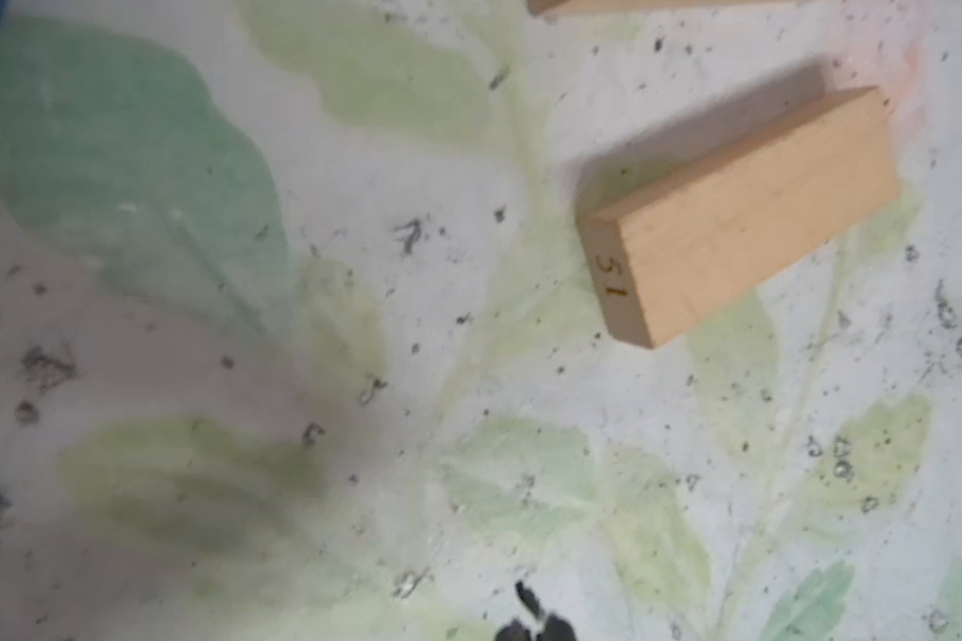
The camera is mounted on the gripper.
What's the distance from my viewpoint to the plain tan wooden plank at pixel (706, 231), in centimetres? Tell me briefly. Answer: The plain tan wooden plank at pixel (706, 231) appears at a camera distance of 13.5cm.
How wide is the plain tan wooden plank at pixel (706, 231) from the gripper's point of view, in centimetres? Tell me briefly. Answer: To fit around the plain tan wooden plank at pixel (706, 231), the fingers should spread 2.7cm.
